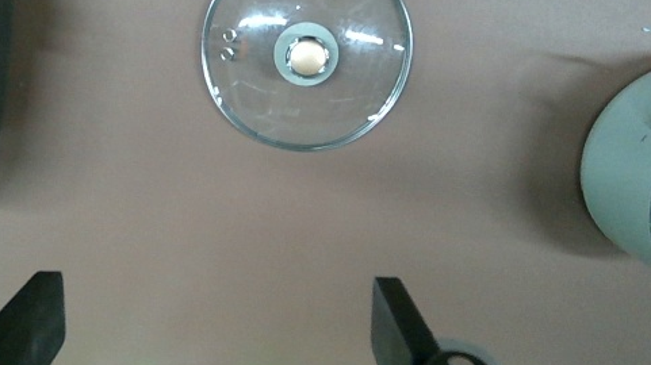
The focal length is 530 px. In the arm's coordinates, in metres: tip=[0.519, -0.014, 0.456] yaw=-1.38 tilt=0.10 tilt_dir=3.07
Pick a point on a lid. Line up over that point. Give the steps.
Lid: at (305, 45)
Where the gripper would land: (253, 86)
Offset right in the image: about 0.057 m
Offset up in the image: about 0.051 m
Image right, in the arm's axes = (cos(yaw), sin(yaw)) = (cos(-1.38), sin(-1.38)) = (0.190, -0.982)
Image up, in the arm's axes = (-sin(yaw), cos(yaw)) = (0.982, 0.190)
Move = offset right * image right + offset up * image up = 0.057 * (0.190, -0.982) + 0.051 * (0.982, 0.190) = (0.061, -0.046) m
Goal = tip + move = (0.519, -0.014) + (0.061, -0.046) = (0.580, -0.060) m
Distance to move = sqrt(0.061^2 + (-0.046)^2) = 0.076 m
Lined up before the move (within 0.02 m)? 0.076 >= 0.02, so no
